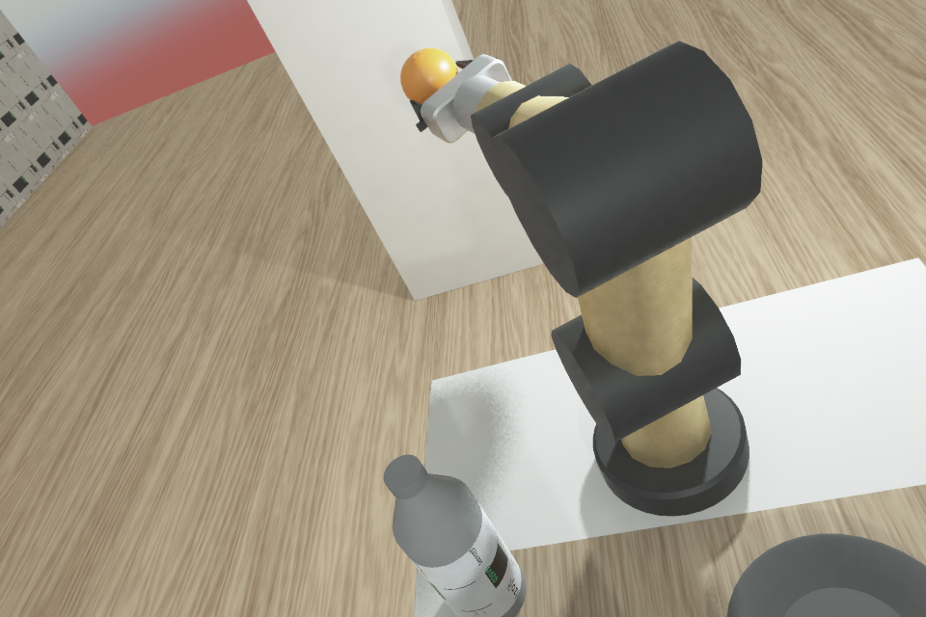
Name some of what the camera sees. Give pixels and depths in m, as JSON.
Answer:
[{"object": "bottle", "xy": [453, 542], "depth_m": 0.517}]

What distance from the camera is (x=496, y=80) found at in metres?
0.838

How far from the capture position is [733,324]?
745 mm

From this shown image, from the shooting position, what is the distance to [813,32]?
7.680 feet

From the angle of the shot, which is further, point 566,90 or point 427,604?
point 566,90

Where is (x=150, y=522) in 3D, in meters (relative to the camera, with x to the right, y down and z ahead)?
(-0.798, 0.546, 1.783)

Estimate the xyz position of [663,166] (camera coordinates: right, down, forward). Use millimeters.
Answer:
(101, -72, 352)

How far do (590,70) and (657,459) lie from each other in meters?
2.422

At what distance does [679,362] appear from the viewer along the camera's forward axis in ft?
1.713

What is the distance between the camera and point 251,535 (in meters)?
1.623

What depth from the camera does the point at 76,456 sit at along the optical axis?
211.8cm

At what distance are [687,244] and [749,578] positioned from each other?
0.918ft

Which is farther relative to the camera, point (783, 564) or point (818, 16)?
point (818, 16)

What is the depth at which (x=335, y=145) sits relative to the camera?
1729 millimetres

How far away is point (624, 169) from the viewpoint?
0.352 metres

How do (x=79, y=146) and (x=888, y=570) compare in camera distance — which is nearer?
(x=888, y=570)

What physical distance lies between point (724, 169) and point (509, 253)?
1.576 metres

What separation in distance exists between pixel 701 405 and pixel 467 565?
0.771 ft
